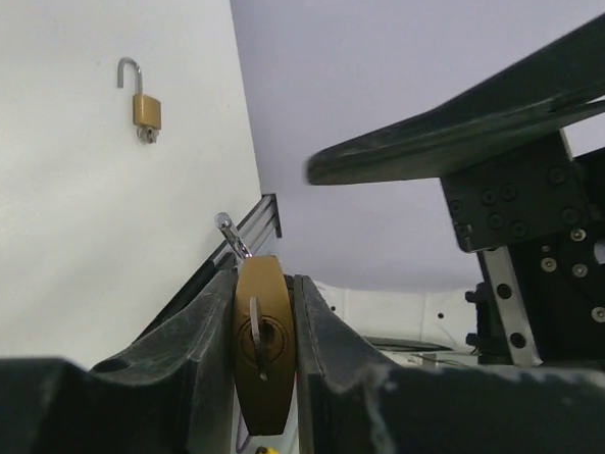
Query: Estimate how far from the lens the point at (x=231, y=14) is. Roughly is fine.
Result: About 68 centimeters.
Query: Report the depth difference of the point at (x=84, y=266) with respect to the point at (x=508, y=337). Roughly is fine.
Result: Around 20 centimeters deeper.
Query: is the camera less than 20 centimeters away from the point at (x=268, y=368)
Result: yes
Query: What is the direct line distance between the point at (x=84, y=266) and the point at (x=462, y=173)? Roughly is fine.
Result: roughly 33 centimeters
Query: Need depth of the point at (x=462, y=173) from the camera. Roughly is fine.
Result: About 18 centimeters.
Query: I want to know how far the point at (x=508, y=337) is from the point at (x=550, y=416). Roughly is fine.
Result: The distance is about 17 centimeters.
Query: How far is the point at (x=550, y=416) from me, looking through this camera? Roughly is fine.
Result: Roughly 3 centimeters from the viewpoint.
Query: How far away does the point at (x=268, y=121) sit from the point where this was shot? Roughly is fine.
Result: Looks like 79 centimeters.
